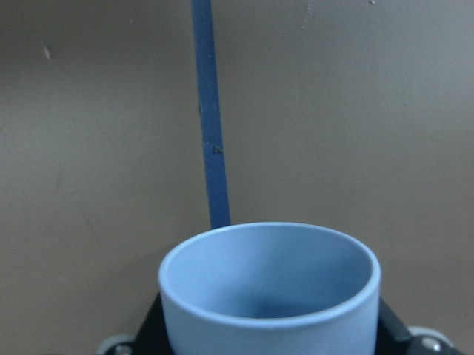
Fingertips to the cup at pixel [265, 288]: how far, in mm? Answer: approx. 7 millimeters
